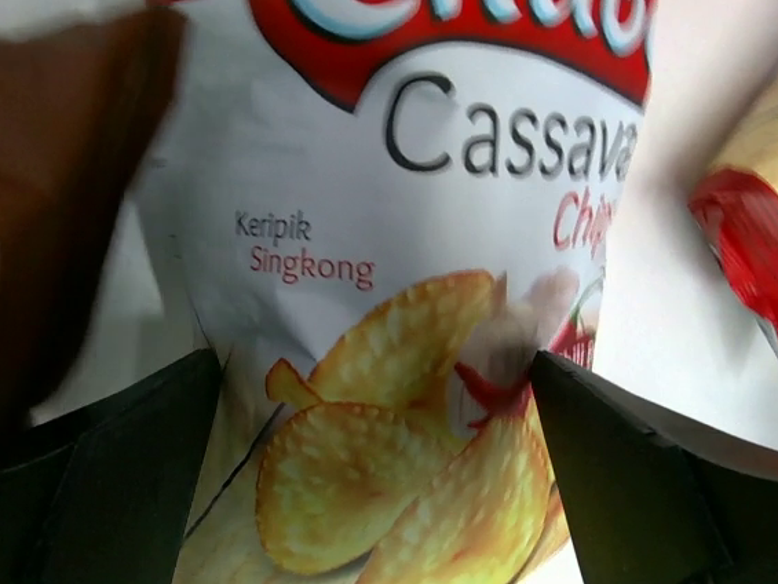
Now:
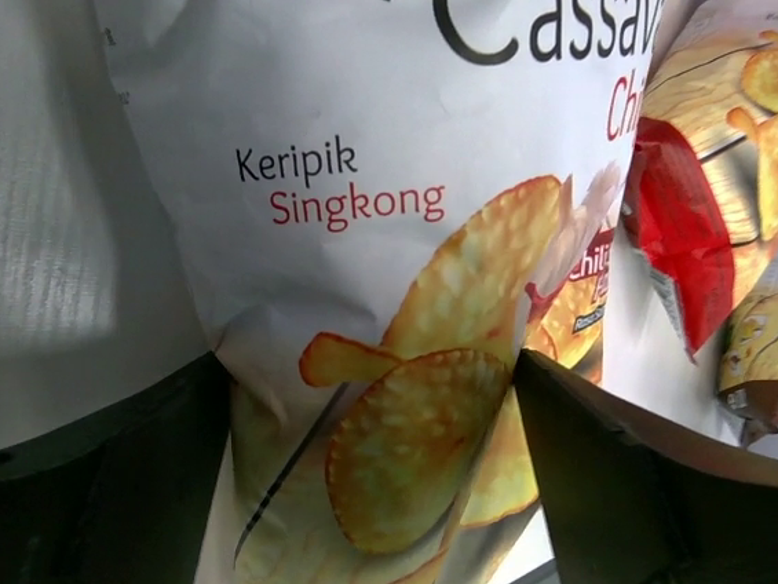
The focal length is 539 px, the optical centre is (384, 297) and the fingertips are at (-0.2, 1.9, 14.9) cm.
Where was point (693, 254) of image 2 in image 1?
out of view
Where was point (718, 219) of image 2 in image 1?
out of view
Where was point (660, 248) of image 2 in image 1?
[753, 289]
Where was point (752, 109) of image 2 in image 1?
out of view
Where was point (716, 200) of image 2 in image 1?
out of view
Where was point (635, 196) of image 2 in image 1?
[717, 239]
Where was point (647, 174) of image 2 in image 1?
[728, 220]
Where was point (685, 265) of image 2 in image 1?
out of view
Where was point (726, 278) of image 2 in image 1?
out of view
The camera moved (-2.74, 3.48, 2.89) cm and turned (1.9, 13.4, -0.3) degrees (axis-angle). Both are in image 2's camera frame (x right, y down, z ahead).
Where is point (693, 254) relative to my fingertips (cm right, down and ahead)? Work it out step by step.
Same point in image 1: out of view, so can't triangulate
Depth ≈ 30.1 cm
Right of the camera = (x - centre x) * depth / focal length = (693 - 384) * 30.1 / 539 = 17.3 cm
Down from the camera = (y - centre y) * depth / focal length = (254 - 297) * 30.1 / 539 = -2.4 cm
From the fingertips = (right, down, depth) - fingertips = (17.3, -2.4, 30.1) - (-0.2, 1.9, 14.9) = (17.5, -4.3, 15.2) cm
If I closed now, would that point be between the fingertips? no
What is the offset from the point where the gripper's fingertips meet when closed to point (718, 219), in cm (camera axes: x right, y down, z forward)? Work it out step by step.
Same point in image 1: out of view, so can't triangulate
Depth ≈ 28.4 cm
Right of the camera ≈ 17.8 cm
Down from the camera ≈ -4.1 cm
From the fingertips = (right, down, depth) - fingertips = (17.8, -4.1, 28.4) - (-0.2, 1.9, 14.9) = (18.0, -6.0, 13.5) cm
If I closed now, would that point be between the fingertips? no
